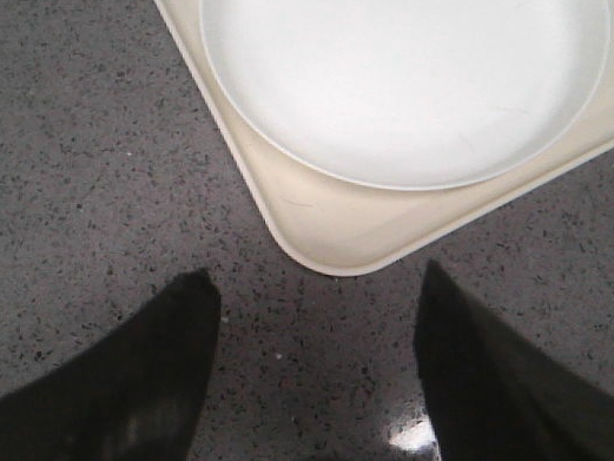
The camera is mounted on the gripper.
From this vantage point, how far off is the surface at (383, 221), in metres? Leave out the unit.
0.246
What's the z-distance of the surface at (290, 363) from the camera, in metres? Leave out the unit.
0.232
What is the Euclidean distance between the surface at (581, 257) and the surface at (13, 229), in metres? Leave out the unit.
0.239
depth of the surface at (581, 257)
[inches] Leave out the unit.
9.5
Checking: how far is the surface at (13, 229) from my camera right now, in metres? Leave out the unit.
0.250
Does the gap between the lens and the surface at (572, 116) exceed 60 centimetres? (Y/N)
N
